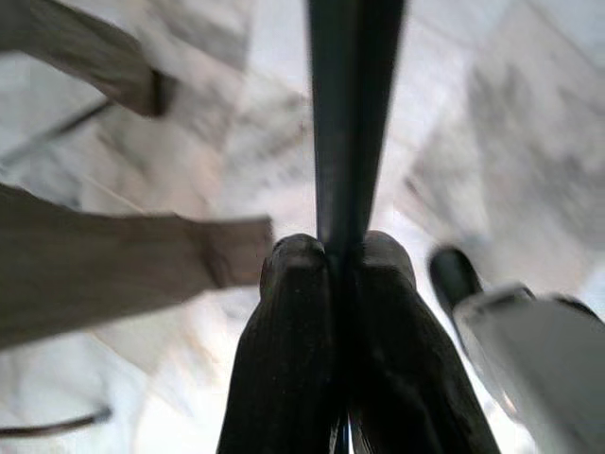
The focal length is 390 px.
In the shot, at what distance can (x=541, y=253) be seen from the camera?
1.931 feet

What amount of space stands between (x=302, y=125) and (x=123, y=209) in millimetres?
444

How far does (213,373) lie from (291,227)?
33.9 centimetres

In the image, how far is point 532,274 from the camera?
593mm

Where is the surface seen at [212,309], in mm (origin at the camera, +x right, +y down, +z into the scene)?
(-187, 166, 750)

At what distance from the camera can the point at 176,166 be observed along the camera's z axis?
30.60 inches

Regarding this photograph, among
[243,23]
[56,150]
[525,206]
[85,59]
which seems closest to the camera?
[85,59]

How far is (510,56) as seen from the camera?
59.4cm

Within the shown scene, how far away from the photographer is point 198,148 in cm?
75.5

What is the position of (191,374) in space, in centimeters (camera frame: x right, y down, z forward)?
(-23.6, 30.3, 77.2)

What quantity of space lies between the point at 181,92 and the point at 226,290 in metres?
0.41

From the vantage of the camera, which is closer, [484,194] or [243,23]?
[484,194]

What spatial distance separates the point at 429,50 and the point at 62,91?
0.79m

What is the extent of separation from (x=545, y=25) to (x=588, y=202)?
11.07 inches

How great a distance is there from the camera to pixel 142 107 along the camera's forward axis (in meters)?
0.70

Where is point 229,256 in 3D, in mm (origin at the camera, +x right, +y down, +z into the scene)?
(-146, 58, 715)

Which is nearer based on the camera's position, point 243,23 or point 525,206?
point 525,206

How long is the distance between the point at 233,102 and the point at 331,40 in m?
0.71

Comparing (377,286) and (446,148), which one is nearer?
(377,286)

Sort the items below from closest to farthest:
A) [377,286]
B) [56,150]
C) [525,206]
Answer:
1. [377,286]
2. [525,206]
3. [56,150]

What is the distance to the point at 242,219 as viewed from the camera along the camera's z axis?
72.1cm

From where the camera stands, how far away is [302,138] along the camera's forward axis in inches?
26.89

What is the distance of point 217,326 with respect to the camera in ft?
2.45
